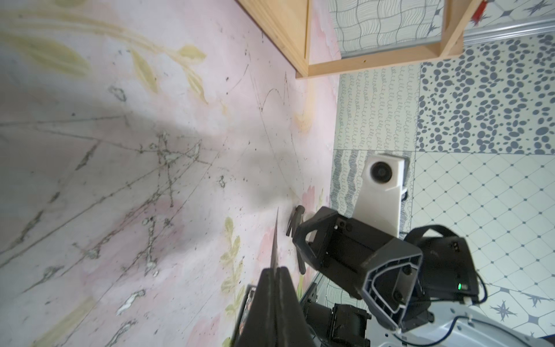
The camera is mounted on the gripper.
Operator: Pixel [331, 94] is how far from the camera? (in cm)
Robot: 62.0
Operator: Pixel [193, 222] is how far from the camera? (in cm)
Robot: 17.5
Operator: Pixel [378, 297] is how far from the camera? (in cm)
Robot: 15.0
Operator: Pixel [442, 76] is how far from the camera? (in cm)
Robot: 64.1
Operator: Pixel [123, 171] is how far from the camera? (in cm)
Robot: 12.4
